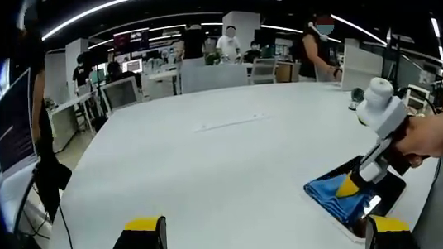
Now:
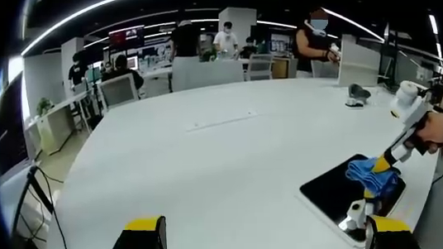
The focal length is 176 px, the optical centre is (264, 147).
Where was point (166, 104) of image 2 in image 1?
[172, 106]
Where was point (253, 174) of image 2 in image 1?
[258, 174]
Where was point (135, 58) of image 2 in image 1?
[139, 60]
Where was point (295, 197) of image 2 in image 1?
[299, 196]
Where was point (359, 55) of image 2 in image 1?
[362, 59]
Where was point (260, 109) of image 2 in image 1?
[265, 112]
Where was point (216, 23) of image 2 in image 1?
[220, 27]
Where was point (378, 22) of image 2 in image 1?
[381, 26]
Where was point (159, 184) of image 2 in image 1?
[166, 183]
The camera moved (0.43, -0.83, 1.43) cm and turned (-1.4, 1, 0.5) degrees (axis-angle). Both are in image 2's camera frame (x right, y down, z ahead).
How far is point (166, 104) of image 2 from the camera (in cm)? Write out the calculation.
In image 1: (172, 106)
Lens distortion: too large to triangulate
Depth ≈ 83.8 cm
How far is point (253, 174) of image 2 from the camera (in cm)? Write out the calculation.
In image 1: (258, 174)
Lens distortion: small
Corrected for the turn = (258, 174) rotated by (1.4, -1, -0.5) degrees = (255, 170)
Shift in y = 170 - 174 = -4 px, too small to triangulate
Depth ≈ 37.1 cm
